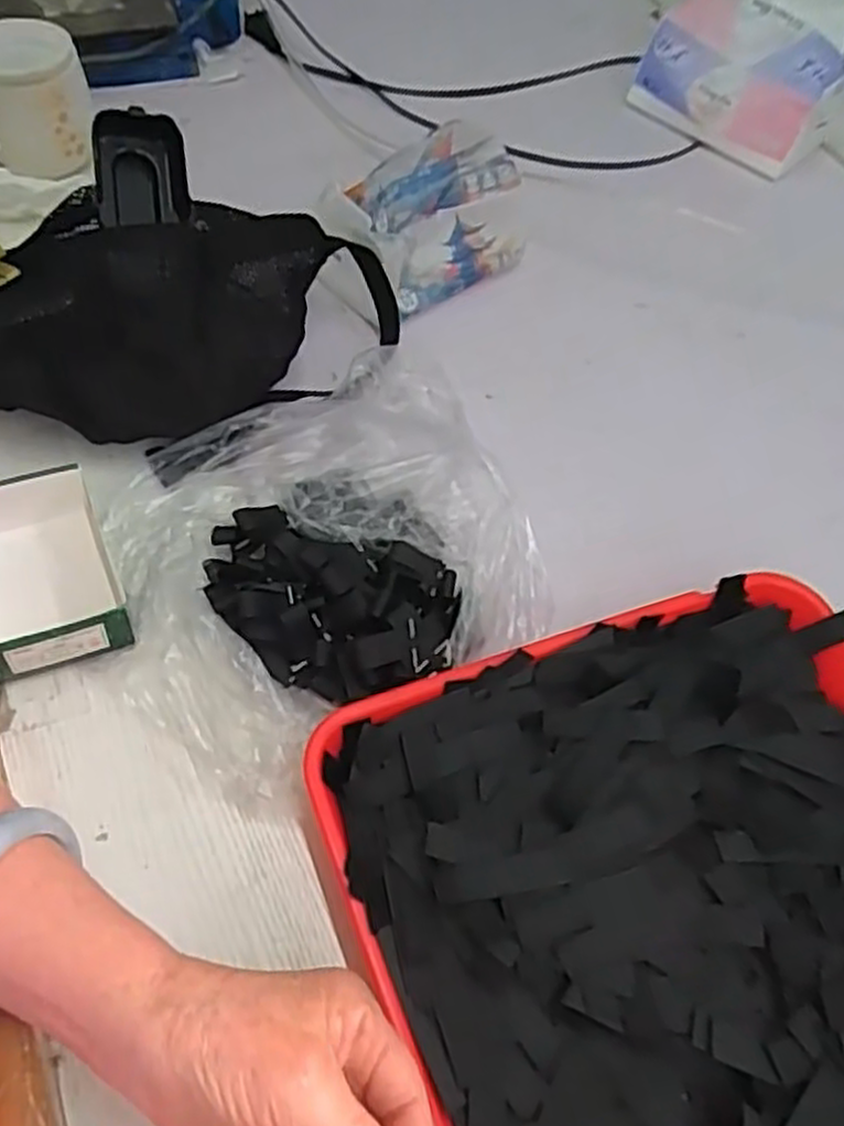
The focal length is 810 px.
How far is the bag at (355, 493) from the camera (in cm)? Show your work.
Endpoints: (131, 704), (480, 444)
Actual span ≈ 24.6 cm
Span in the image = √((480 − 131)² + (704 − 444)²) = 435 px
Distance = focal length × actual span / span in the image = 810 × 24.6 / 435 = 45.8 cm
